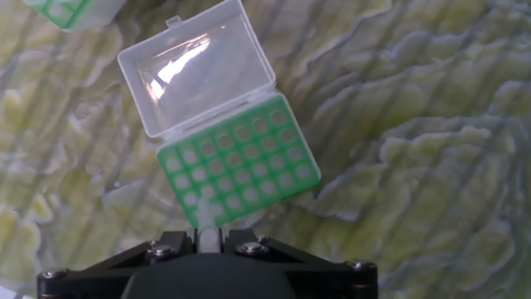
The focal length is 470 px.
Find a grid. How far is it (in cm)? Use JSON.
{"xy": [239, 164], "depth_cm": 41.2}
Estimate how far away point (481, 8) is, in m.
0.51
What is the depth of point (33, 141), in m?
0.56
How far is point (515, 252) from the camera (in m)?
0.55
